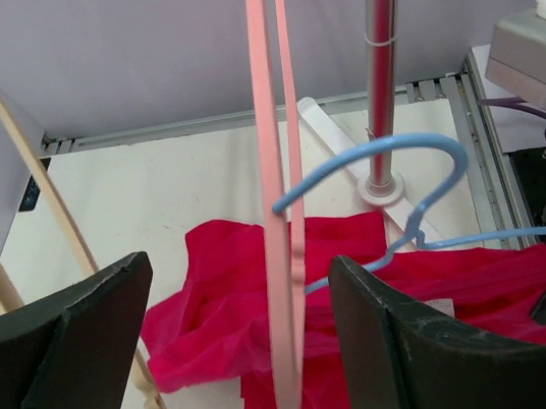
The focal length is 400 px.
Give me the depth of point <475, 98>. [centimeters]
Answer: It's roughly 57.8 cm from the lens.
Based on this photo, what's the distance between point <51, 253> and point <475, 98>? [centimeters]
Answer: Around 66.6 cm, point to point.
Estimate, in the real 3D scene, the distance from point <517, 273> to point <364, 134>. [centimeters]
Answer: I get 37.5 cm.
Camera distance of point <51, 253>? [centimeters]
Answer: 59.7 cm.
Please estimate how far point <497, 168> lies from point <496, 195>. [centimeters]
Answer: I'd say 4.3 cm.
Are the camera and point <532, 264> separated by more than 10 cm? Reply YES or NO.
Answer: YES.
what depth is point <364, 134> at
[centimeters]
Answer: That's 57.7 cm.
